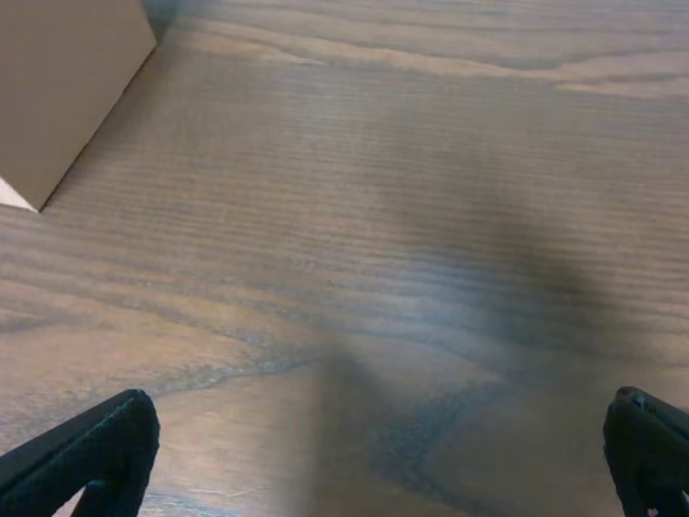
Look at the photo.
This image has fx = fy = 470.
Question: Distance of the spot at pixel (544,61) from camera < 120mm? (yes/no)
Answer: no

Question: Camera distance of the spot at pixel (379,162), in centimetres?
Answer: about 24.2cm

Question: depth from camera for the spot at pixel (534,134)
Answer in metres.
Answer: about 0.247m

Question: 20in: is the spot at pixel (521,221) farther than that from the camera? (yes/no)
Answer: no

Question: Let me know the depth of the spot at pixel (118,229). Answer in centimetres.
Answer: about 22.9cm

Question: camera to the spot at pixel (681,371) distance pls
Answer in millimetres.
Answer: about 181mm

